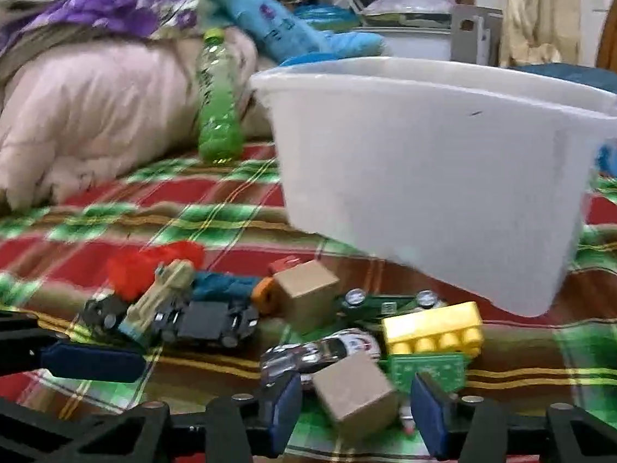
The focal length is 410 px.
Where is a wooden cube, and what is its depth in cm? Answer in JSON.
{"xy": [360, 401], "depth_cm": 16.9}
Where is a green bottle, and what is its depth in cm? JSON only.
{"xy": [221, 137], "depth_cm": 51.5}
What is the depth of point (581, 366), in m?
0.197
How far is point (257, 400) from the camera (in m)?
0.099
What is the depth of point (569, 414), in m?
0.082
